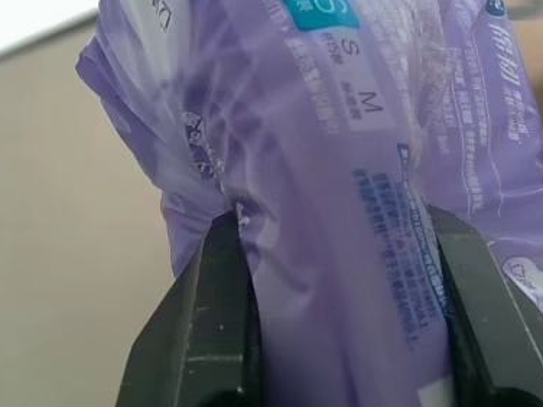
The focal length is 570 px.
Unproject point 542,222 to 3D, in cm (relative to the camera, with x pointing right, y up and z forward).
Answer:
(5.6, -0.4, 11.6)

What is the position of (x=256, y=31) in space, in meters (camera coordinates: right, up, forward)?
(-0.002, 0.021, 0.069)

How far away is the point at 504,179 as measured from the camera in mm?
115

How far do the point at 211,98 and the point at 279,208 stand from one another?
0.020 meters

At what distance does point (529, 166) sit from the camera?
121 mm

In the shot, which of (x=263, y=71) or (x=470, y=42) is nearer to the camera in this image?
(x=263, y=71)

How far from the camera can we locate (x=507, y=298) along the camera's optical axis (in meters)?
0.062

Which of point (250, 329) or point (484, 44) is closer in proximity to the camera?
point (250, 329)

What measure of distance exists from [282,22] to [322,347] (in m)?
0.038

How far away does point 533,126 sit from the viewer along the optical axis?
12.7 cm

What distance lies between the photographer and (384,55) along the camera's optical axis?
70 mm

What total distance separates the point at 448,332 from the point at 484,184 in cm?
5.6

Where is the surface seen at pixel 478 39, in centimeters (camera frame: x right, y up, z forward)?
(4.6, 3.6, 12.4)

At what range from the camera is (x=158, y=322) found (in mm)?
62

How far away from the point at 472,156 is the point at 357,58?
0.177ft

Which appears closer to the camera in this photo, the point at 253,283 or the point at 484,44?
the point at 253,283

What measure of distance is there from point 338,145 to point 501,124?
0.236ft

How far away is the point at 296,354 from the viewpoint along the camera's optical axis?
6.2cm

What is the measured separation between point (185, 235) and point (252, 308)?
0.050m

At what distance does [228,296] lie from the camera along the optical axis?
63mm

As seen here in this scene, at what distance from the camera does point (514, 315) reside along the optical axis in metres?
0.060
